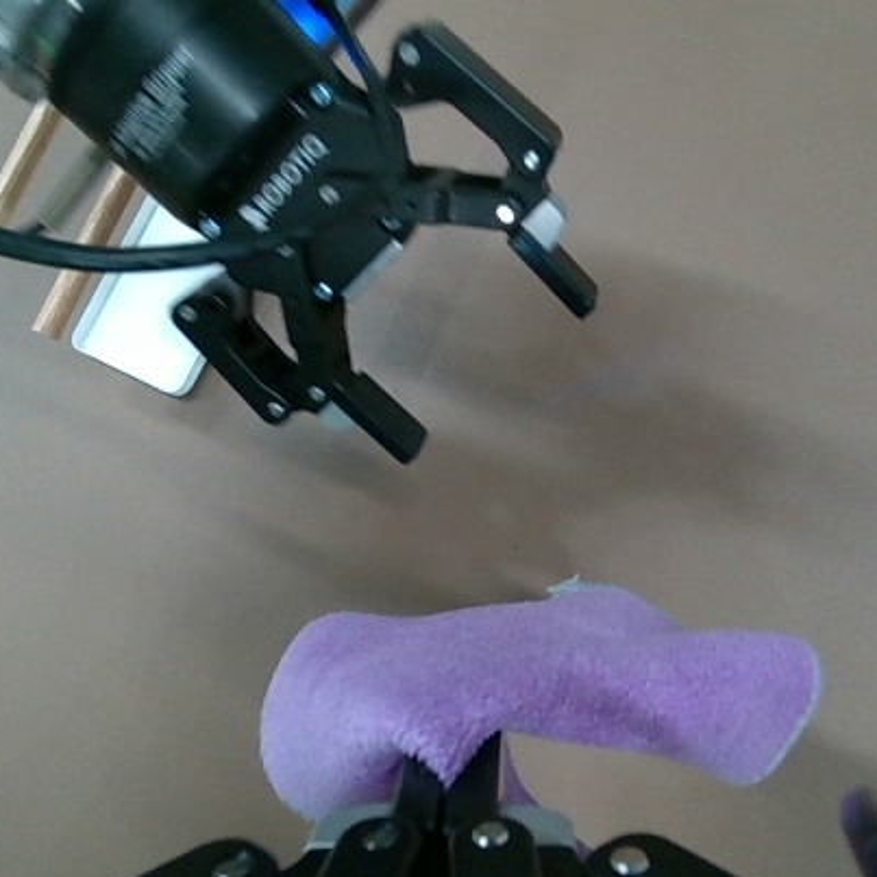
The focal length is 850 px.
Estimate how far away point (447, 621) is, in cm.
18.0
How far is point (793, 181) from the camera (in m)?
0.468
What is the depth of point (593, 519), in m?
0.452
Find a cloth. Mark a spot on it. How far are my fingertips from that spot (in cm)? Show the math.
Where the fingertips would meet: pixel (456, 762), depth ≈ 16.4 cm
Cloth: pixel (586, 664), depth ≈ 16.6 cm
Forward = object depth - fingertip depth = 16.6 - 16.4 = 0.2 cm
Right of the fingertips ≈ 2.5 cm
Down from the fingertips ≈ -1.9 cm
Straight-line distance = sqrt(forward^2 + right^2 + down^2) = sqrt(0.2^2 + 2.5^2 + (-1.9)^2) = 3.1 cm
